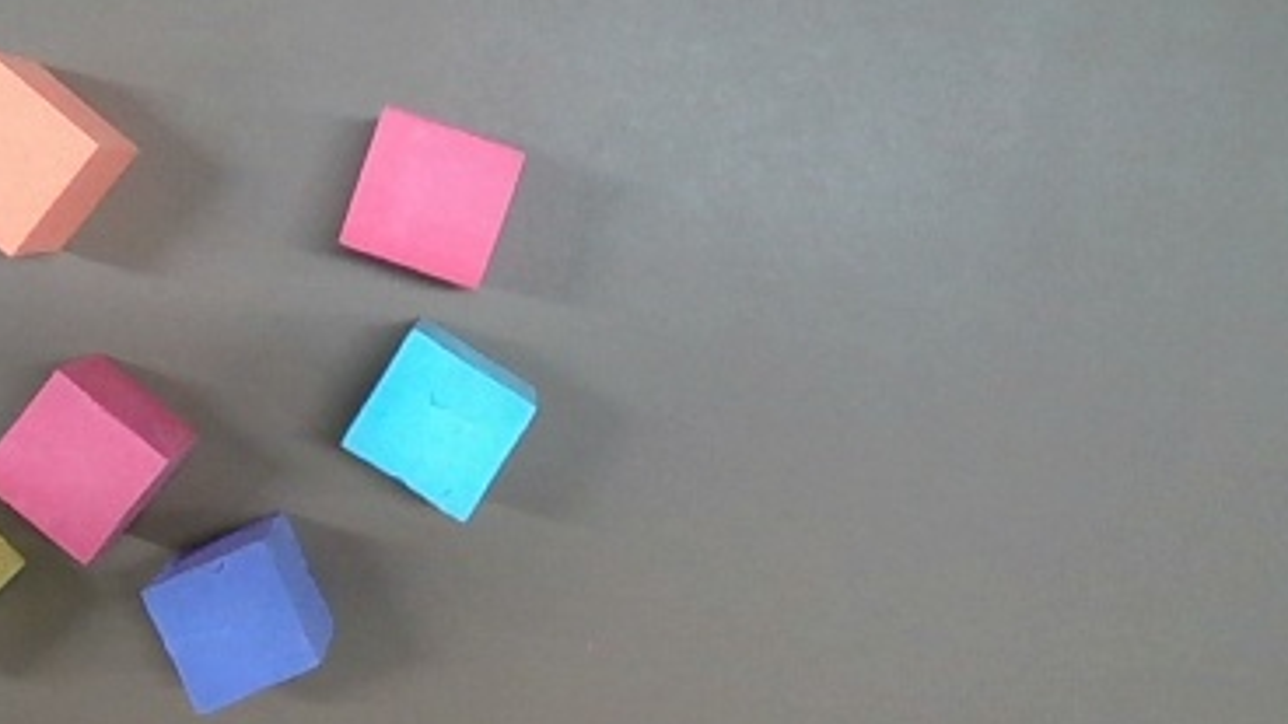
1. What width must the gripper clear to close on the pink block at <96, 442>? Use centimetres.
6.2 cm
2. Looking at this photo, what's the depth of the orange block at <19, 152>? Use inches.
21.2 in
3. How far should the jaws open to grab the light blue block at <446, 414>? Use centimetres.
6.2 cm
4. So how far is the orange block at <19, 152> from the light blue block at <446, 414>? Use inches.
7.9 in
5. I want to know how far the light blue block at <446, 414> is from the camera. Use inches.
21.9 in
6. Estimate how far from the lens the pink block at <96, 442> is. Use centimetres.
56.3 cm
